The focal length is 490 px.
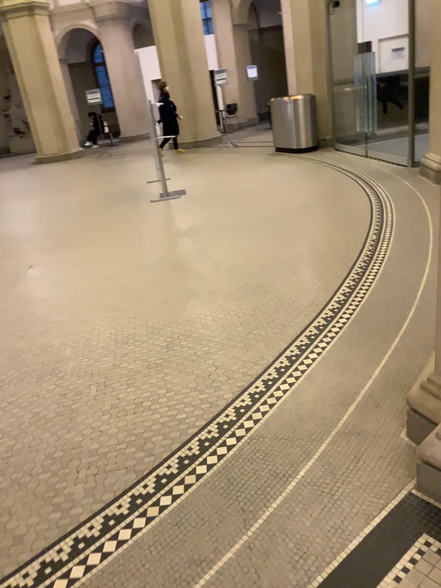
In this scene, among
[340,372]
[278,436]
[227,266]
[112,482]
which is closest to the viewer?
[112,482]

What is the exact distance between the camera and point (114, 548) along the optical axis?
163 cm

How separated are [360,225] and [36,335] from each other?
9.92 ft

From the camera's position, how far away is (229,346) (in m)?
2.81

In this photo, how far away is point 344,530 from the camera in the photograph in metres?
1.57

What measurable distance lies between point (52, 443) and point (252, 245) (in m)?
2.74

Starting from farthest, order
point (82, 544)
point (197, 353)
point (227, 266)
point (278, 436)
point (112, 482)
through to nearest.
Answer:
point (227, 266) > point (197, 353) > point (278, 436) > point (112, 482) > point (82, 544)

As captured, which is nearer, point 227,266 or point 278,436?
point 278,436

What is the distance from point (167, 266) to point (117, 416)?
2106 millimetres

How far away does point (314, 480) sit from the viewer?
5.85 ft

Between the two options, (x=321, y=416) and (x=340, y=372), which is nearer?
(x=321, y=416)

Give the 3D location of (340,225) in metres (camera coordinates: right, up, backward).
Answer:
(1.16, 0.60, -4.69)

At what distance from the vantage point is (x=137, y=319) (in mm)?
3324

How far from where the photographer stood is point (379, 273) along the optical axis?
11.6ft

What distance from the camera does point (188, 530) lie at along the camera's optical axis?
165 centimetres

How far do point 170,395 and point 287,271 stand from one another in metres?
1.70

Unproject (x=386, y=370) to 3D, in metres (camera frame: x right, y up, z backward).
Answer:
(0.81, -0.40, -2.36)

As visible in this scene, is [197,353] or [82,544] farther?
[197,353]

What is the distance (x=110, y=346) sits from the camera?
3.00m

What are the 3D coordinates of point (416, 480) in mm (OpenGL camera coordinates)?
(684, -671, -1699)

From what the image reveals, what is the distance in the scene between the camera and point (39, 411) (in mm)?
2453

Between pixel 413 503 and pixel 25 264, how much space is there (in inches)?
170

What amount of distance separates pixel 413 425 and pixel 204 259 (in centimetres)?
268
